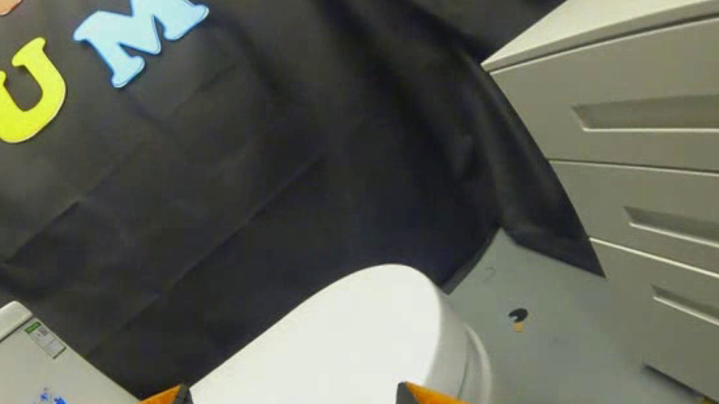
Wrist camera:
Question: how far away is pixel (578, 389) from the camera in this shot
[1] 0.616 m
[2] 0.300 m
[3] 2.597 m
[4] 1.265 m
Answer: 1

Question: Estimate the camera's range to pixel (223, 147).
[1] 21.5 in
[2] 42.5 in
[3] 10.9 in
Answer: 2

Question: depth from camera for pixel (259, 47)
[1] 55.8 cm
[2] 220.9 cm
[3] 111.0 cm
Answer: 3

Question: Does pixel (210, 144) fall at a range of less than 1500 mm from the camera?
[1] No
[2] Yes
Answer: 2

